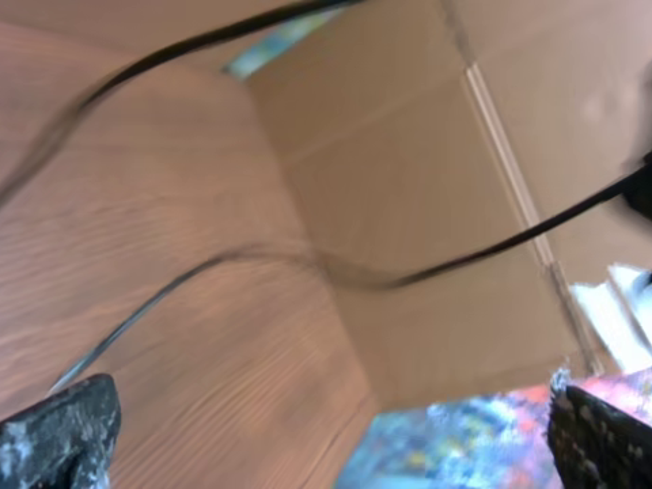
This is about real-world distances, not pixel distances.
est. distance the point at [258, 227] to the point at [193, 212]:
0.155 m
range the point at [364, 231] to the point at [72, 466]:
0.851 m
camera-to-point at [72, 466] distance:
0.083 m
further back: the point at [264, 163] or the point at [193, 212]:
the point at [264, 163]
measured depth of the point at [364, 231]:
0.922 m
